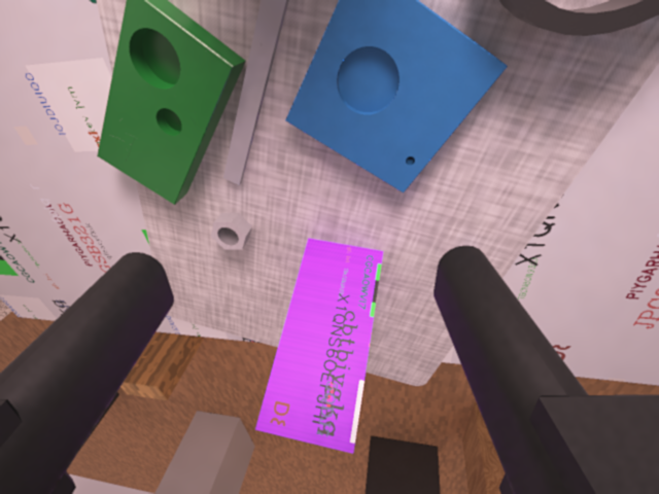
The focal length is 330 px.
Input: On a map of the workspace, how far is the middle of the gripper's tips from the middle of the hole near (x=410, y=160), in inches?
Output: 1.4
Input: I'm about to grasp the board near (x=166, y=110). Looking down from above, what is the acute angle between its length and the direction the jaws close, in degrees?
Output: 54
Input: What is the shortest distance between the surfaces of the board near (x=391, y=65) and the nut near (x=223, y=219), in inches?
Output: 3.5
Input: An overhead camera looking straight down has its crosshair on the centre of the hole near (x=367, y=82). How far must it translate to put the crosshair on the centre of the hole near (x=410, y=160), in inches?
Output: 1.9
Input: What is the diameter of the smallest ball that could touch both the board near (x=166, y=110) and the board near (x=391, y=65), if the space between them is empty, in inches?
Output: 1.4
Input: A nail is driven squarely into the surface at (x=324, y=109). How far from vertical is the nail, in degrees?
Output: 0
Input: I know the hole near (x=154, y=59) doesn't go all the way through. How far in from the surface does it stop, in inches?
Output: 0.4
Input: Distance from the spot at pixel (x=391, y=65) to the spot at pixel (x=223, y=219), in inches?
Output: 6.1
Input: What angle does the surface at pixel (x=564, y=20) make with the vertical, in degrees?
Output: 90
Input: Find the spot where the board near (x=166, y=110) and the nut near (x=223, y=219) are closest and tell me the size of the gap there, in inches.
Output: 1.1
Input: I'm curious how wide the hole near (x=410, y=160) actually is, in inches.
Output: 0.2
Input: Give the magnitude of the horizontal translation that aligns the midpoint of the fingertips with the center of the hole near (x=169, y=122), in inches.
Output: 4.4
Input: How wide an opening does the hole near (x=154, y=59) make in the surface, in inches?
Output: 1.1
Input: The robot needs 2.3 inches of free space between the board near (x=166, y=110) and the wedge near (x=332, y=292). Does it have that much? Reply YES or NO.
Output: YES
